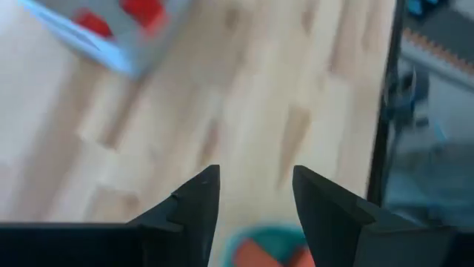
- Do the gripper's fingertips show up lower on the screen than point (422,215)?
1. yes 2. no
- 2
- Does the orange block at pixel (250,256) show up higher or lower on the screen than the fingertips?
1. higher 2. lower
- 2
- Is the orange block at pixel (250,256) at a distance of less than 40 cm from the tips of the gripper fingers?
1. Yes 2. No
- 1
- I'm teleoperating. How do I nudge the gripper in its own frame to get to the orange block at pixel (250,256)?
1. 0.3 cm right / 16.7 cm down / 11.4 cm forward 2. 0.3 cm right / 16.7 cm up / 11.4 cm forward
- 1
